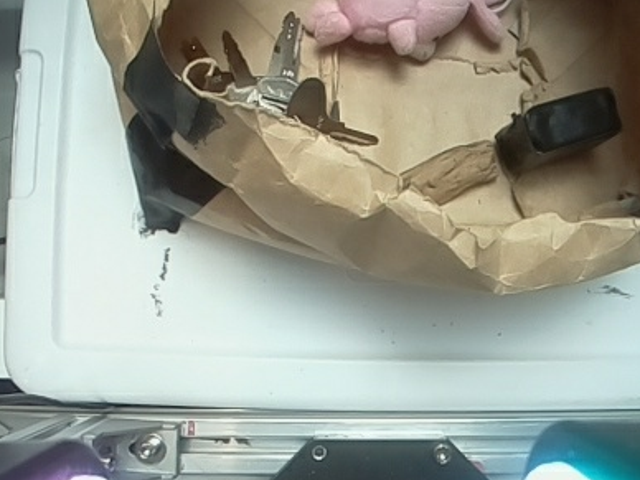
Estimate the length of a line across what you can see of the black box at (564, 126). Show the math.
Physical size ~ 5.6 cm
Edge pixels: (497, 151), (616, 107)
Size in pixels = sqrt((616 - 497)**2 + (151 - 107)**2) = 127 px
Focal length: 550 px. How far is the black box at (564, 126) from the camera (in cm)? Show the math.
Depth = focal length * physical size / size in pixels = 550 * 5.6 / 127 = 24.3 cm
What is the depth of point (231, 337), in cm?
27.8
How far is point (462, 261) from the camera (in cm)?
18.2
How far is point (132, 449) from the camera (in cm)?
27.6
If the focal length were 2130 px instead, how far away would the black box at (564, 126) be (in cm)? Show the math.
Depth = focal length * physical size / size in pixels = 2130 * 5.6 / 127 = 93.9 cm
